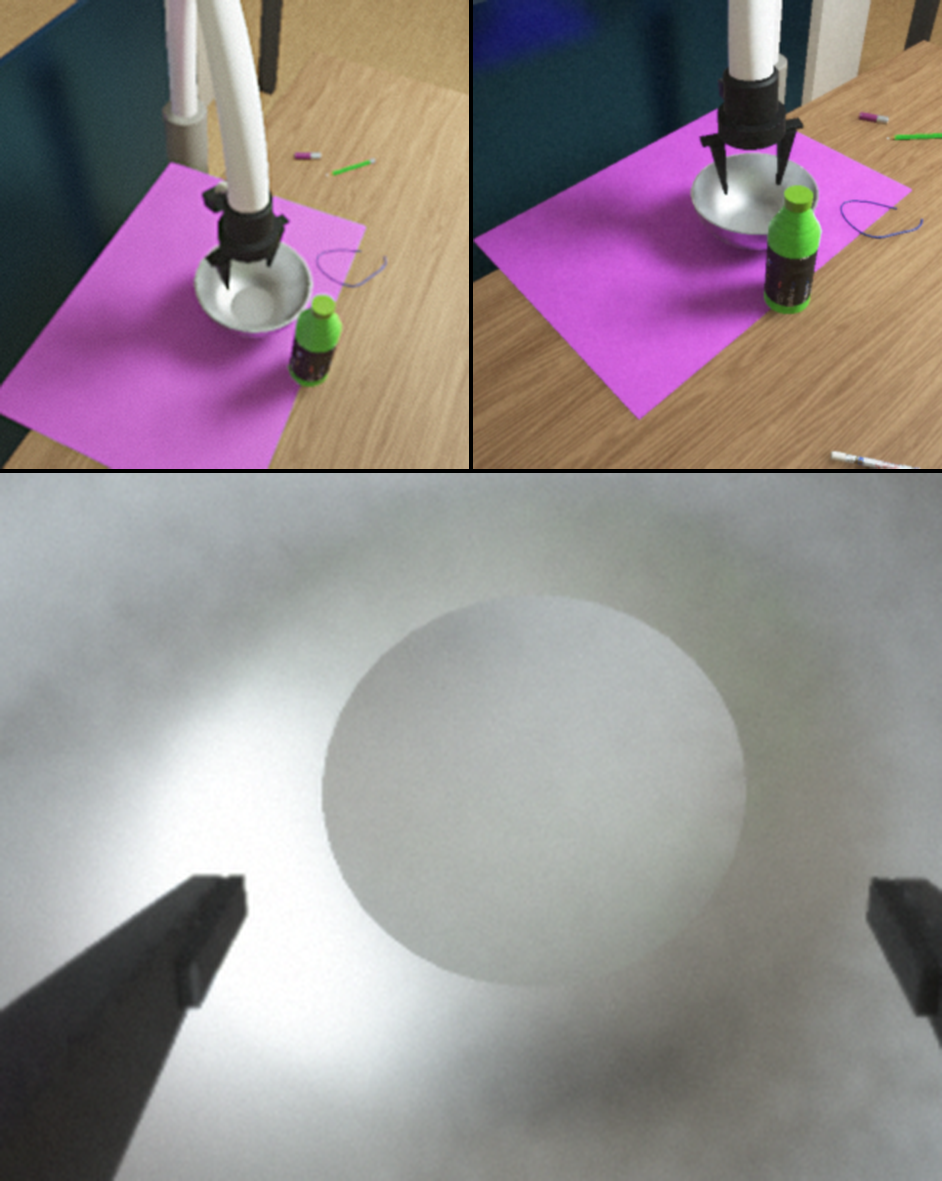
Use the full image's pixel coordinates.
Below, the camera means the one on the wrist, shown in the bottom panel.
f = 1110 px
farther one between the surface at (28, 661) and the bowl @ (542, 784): bowl @ (542, 784)
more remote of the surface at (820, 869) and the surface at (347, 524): surface at (820, 869)
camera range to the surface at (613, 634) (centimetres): 16.9
